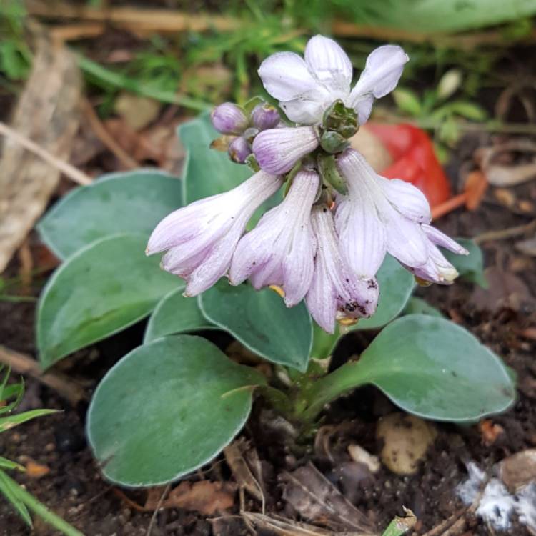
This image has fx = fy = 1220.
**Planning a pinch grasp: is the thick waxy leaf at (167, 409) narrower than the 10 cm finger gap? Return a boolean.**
true

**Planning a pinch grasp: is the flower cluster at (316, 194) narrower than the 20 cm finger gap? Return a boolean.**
true

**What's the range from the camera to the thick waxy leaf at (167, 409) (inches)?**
17.6 in

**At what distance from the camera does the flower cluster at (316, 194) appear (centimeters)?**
39.1 cm

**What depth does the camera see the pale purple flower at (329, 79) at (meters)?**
0.383 m

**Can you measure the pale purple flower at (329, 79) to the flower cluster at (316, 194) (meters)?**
0.037 m

